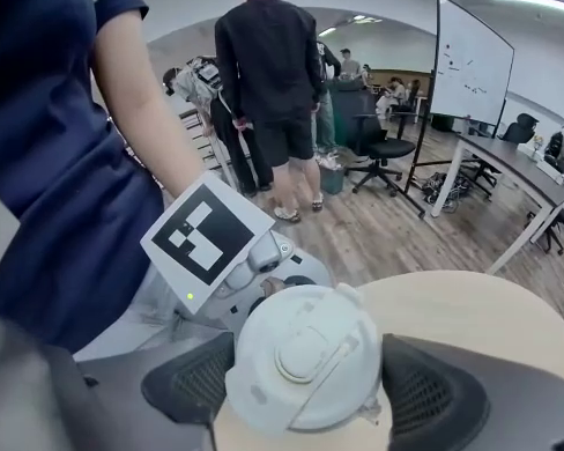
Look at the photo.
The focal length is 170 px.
line length the white lid @ <304, 356> to the surface at <366, 235>	1.33 meters.
sensor-to-surface at <381, 196> distance	1.54 meters.
the white lid @ <304, 356> z distance from camera	0.07 meters.
